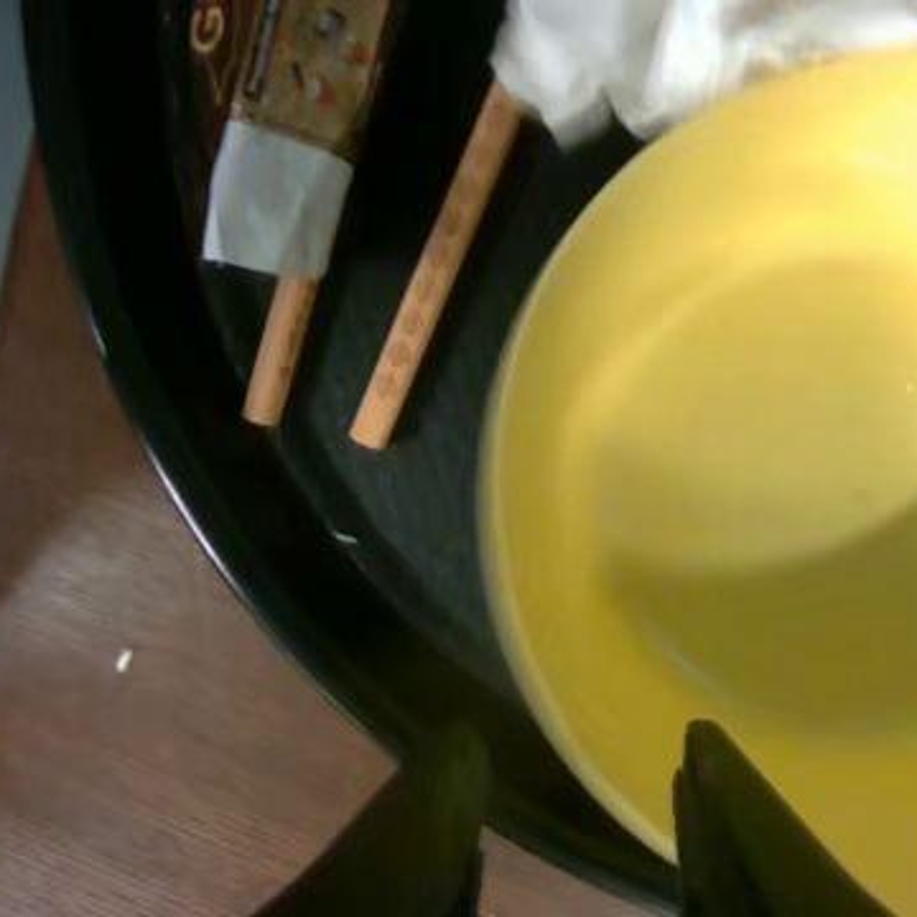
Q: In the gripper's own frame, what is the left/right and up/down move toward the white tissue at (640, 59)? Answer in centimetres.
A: 1.0 centimeters right, then 7.4 centimeters up
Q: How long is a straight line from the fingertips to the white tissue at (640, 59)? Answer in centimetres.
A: ~9.8 centimeters
